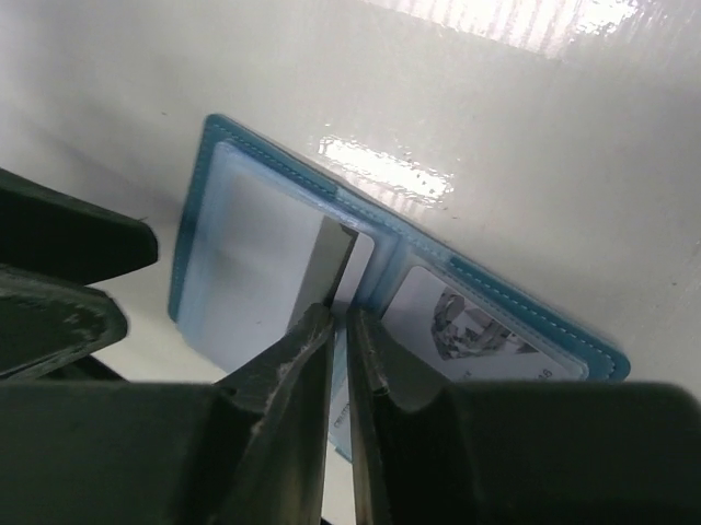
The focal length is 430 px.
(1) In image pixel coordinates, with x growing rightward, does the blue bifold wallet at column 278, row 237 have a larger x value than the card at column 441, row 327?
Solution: No
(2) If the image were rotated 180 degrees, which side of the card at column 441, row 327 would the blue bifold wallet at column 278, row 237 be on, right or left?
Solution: Right
